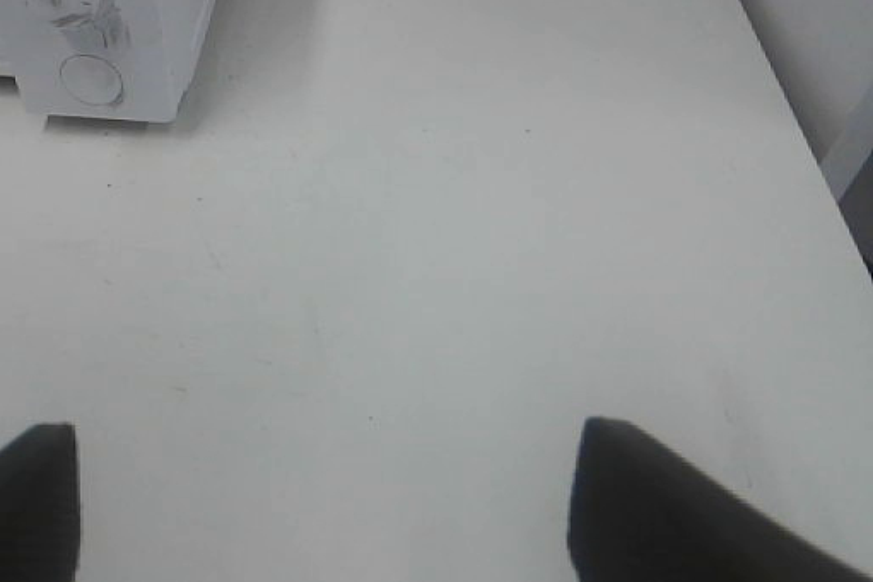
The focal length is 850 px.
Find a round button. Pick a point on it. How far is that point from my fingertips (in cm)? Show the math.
Where the fingertips would meet: at (327, 482), depth: about 12.0 cm
Round button: at (93, 81), depth: about 50.4 cm
Ahead = object depth - fingertip depth = 50.4 - 12.0 = 38.4 cm
Right of the fingertips: about -13.7 cm
Down from the fingertips: about -13.7 cm
Total distance = sqrt(ahead^2 + right^2 + down^2) = sqrt(38.4^2 + (-13.7)^2 + (-13.7)^2) = 43.0 cm
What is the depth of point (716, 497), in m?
0.095
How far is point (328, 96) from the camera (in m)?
0.573
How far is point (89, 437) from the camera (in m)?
0.401
